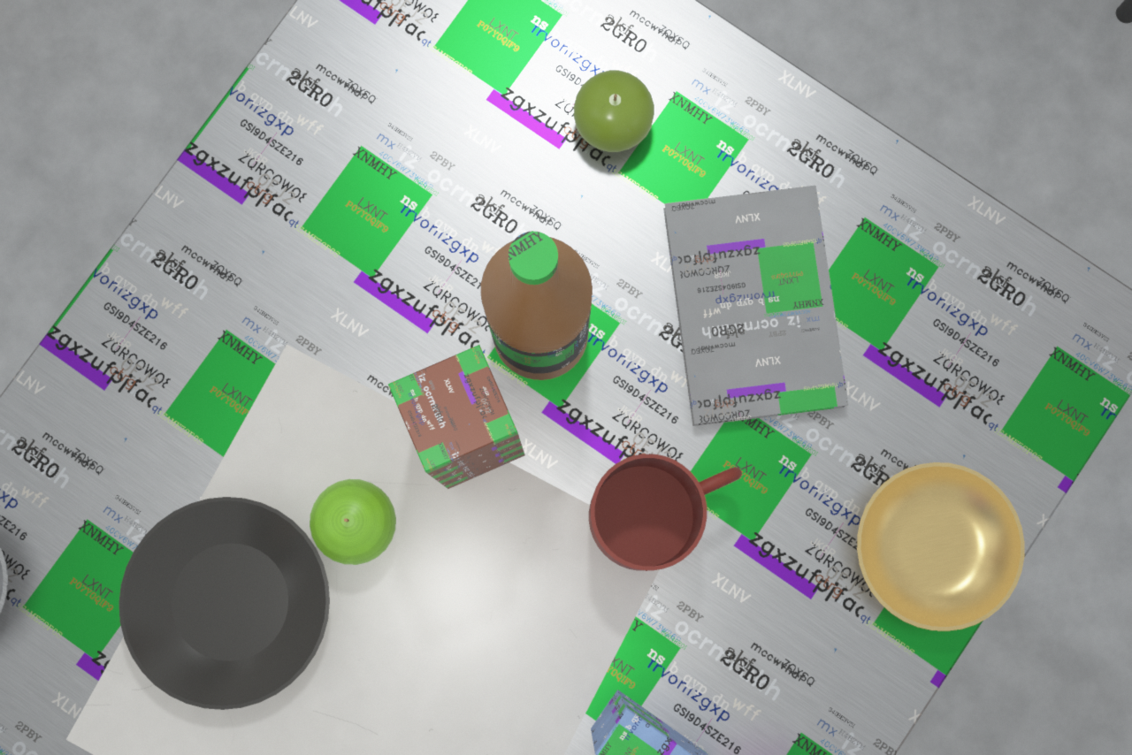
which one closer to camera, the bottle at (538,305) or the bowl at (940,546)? The bottle.
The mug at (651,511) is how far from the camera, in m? 1.21 metres.
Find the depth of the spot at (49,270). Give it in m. 2.06 metres.
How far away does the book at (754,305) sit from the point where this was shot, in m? 1.22 metres.
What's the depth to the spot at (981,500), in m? 1.20 metres.
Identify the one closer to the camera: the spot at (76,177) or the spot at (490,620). The spot at (490,620).
